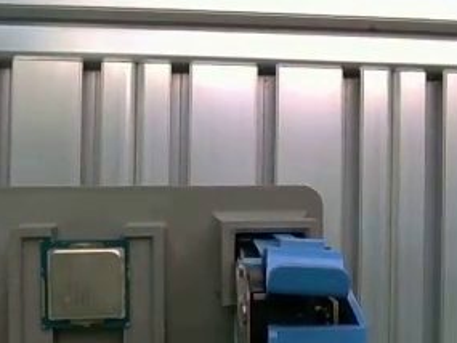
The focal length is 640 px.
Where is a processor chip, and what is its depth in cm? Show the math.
Location: (84, 271)
Opposite edges: (84, 241), (84, 326)
Size in the image = 326 - 241 = 85 px
True size ~ 3.6 cm
Depth = focal length * true size / size in the image = 640 * 3.6 / 85 = 27.1 cm
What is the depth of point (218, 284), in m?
0.282
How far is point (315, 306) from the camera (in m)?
0.136
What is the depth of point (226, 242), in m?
0.256
